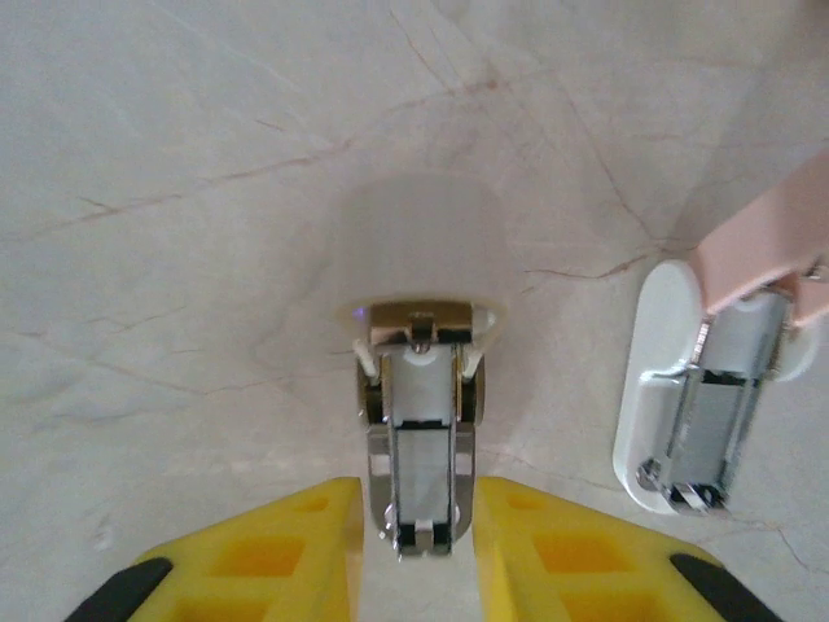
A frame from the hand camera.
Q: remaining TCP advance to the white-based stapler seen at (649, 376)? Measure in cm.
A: Around 3.5 centimetres forward.
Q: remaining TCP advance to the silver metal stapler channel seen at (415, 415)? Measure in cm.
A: Around 2.0 centimetres forward.
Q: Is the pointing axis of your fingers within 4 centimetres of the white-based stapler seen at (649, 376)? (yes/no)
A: No
